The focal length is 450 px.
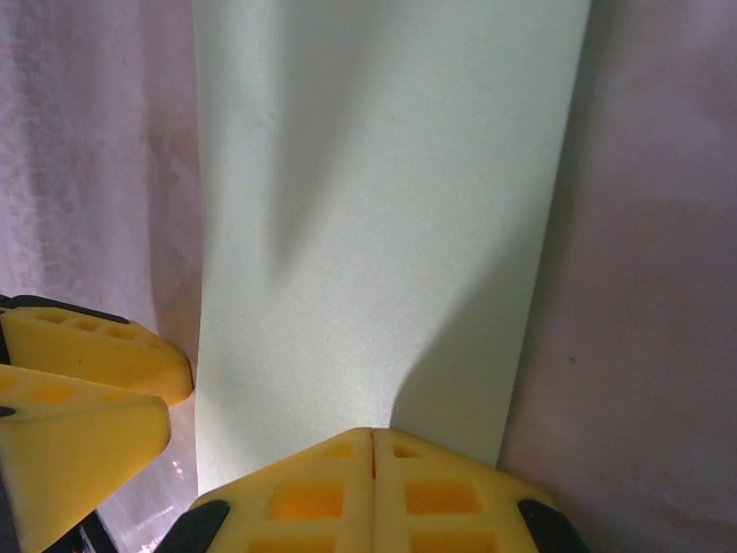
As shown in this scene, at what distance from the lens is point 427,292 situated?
7.8cm

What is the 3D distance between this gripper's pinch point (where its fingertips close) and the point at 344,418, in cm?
1.1

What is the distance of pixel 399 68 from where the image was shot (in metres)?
0.074

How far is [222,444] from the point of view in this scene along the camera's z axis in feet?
0.492

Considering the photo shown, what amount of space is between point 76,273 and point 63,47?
114 mm

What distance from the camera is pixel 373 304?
8.8 centimetres

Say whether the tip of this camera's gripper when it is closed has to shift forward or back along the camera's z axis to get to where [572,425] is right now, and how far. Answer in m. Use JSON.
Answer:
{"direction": "back", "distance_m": 0.028}

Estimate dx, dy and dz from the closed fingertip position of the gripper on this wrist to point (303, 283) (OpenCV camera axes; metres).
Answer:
(-0.015, -0.035, 0.009)

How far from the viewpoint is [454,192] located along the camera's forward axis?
0.071 m

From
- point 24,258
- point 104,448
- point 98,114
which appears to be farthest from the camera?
point 24,258

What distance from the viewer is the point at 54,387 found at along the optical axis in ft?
0.378

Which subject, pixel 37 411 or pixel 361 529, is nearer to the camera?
pixel 361 529

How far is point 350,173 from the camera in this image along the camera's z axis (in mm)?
86

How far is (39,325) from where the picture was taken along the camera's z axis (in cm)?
14.7

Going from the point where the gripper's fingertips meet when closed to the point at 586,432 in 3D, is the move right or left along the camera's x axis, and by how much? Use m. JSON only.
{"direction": "right", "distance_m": 0.030}

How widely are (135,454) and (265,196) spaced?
7.7 centimetres

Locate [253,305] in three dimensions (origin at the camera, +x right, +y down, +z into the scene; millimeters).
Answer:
(-30, 6, 119)

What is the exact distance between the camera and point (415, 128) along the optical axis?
74mm

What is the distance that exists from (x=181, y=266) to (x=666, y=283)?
13.5cm

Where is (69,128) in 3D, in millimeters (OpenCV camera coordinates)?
(-137, -70, 206)

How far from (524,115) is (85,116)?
19.4cm

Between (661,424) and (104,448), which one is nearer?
(661,424)

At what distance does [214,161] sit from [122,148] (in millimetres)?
68

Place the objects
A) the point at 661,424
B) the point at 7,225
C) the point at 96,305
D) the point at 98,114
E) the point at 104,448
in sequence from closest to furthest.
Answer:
the point at 661,424 < the point at 104,448 < the point at 98,114 < the point at 96,305 < the point at 7,225

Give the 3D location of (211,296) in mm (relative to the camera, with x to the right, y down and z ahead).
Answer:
(-47, 5, 136)

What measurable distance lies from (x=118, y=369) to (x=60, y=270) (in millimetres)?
160

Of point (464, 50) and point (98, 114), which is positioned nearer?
point (464, 50)
